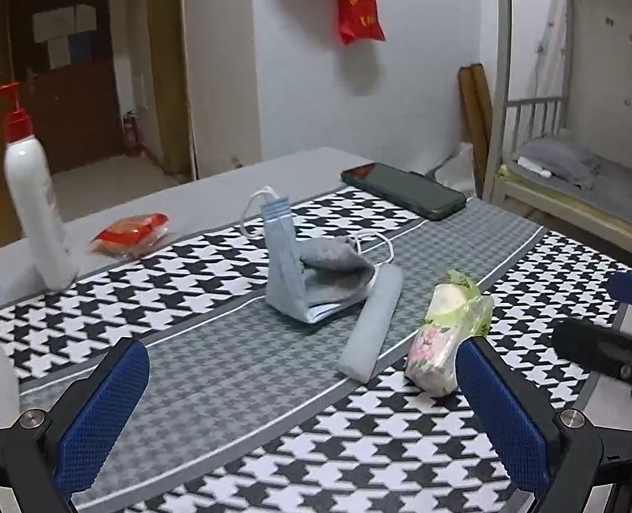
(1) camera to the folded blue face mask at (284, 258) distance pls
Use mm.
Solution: 251 mm.
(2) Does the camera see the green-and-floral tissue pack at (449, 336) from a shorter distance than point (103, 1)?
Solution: Yes.
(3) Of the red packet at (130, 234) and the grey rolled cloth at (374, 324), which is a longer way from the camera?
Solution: The red packet.
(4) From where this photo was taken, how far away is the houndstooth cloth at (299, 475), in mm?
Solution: 172 mm.
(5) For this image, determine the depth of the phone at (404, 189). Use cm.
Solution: 45.2 cm.
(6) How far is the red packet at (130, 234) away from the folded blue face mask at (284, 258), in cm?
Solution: 19.4 cm.
